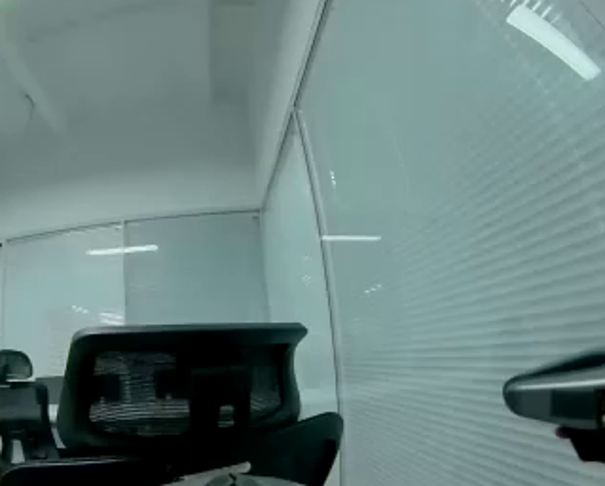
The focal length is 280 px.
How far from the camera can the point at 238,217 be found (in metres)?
2.706

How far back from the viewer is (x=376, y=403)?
915 mm

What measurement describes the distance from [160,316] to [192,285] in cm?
38.8

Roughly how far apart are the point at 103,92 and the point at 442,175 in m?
3.220

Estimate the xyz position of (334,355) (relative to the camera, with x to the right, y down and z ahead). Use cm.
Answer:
(16.3, 50.4, 126.1)

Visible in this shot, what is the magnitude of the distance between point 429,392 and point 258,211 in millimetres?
2315

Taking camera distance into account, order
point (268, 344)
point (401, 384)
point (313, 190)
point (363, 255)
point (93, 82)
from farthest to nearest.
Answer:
point (93, 82)
point (313, 190)
point (363, 255)
point (401, 384)
point (268, 344)

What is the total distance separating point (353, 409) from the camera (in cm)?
105.0

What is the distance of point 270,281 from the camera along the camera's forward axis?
8.079 feet

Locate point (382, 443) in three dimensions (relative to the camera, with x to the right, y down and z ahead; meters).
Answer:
(0.313, 0.658, 0.839)

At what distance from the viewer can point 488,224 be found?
1.966 ft

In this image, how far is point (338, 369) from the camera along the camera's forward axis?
4.004ft

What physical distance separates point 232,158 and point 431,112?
2469 mm

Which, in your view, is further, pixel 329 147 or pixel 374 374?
pixel 329 147

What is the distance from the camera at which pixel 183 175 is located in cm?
272.0

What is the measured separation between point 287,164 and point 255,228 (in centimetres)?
91.4

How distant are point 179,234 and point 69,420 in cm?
245.0

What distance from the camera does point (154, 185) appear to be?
2602 millimetres

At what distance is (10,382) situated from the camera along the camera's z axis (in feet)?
3.198

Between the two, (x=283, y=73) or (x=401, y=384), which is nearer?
(x=401, y=384)

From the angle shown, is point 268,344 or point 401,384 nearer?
point 268,344

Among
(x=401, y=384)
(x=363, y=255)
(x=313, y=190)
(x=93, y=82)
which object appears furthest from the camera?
(x=93, y=82)

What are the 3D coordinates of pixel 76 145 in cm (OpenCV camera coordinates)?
(-227.5, -121.9, 254.9)
